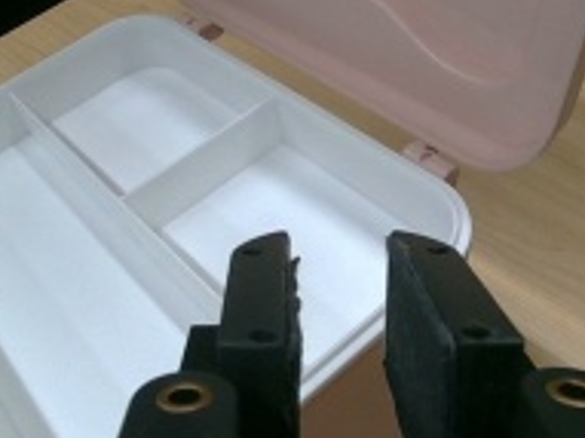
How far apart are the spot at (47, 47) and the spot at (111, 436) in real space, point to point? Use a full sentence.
The spot at (47, 47) and the spot at (111, 436) are 0.461 m apart.
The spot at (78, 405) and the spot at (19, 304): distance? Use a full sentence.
The distance of the spot at (78, 405) from the spot at (19, 304) is about 0.055 m.
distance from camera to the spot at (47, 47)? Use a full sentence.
As far as I can tell, the spot at (47, 47) is 0.582 m from the camera.
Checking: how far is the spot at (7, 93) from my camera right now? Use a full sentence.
The image puts the spot at (7, 93) at a depth of 0.303 m.
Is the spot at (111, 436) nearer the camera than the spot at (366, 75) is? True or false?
true
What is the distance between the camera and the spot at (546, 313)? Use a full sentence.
The spot at (546, 313) appears at a camera distance of 0.326 m.
